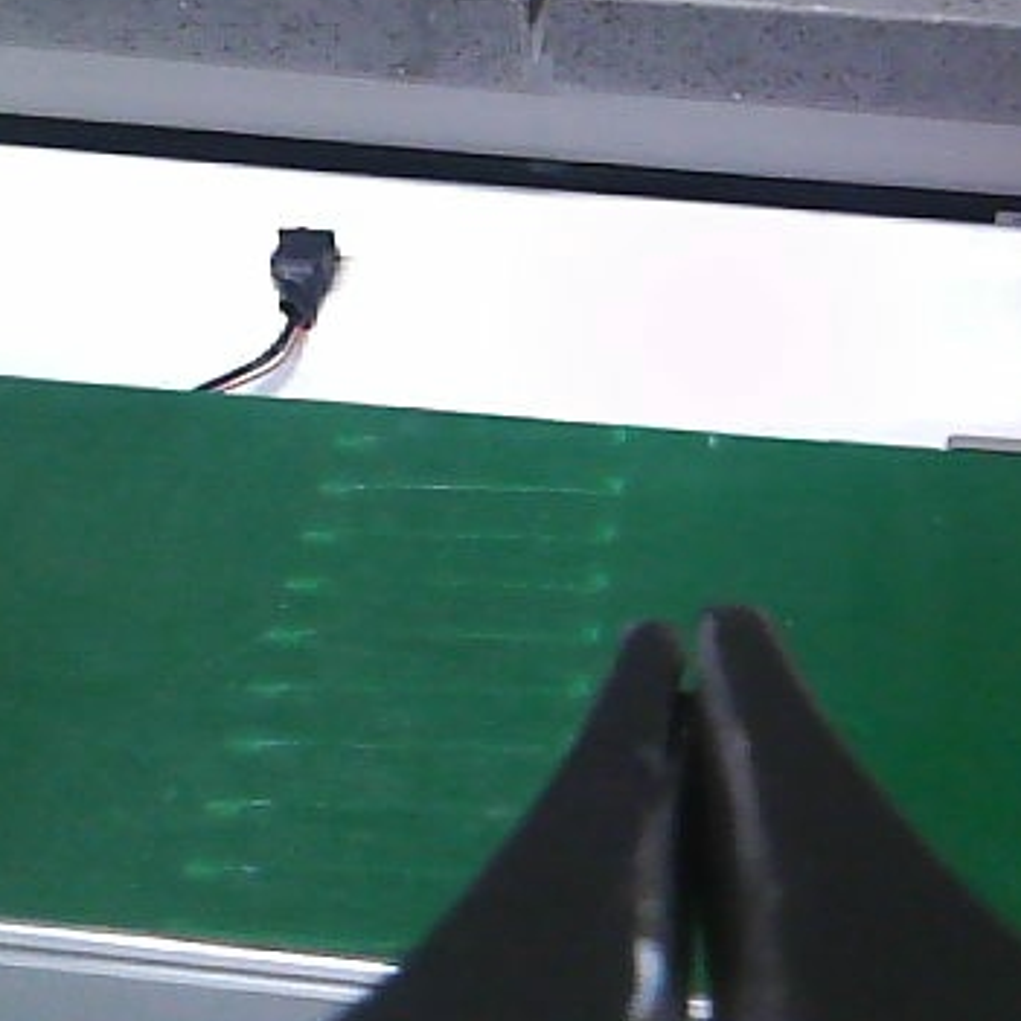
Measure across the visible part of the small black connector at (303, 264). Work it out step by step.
Actual span ≈ 3.3 cm
Endpoints: (286, 316), (315, 230)
Span in pixels = sqrt((315 - 286)^2 + (316 - 230)^2) = 91 px
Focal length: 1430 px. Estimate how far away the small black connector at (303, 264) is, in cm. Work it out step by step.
Depth = focal length * actual span / span in pixels = 1430 * 3.3 / 91 = 51.9 cm
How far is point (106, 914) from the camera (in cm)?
30.0
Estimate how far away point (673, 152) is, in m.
0.555
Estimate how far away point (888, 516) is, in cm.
36.8
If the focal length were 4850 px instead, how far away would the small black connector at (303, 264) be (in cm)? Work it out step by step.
Depth = focal length * actual span / span in pixels = 4850 * 3.3 / 91 = 175.9 cm
